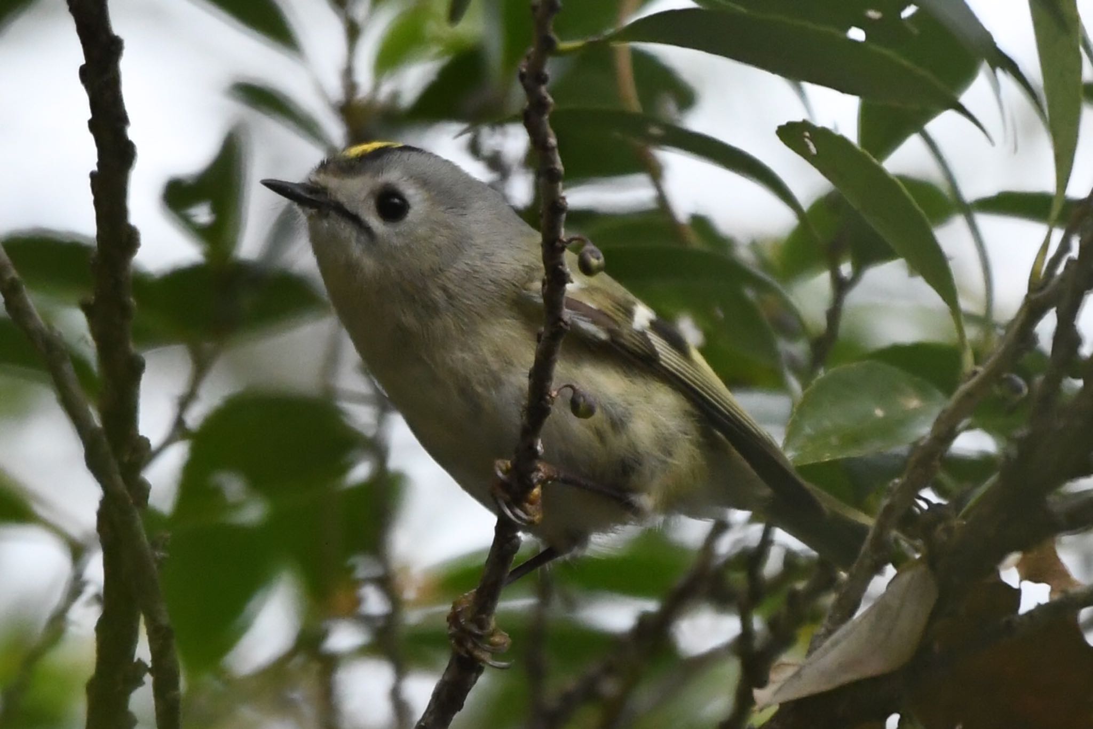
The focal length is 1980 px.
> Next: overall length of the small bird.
9.3 centimeters
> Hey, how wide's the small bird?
3.5 centimeters
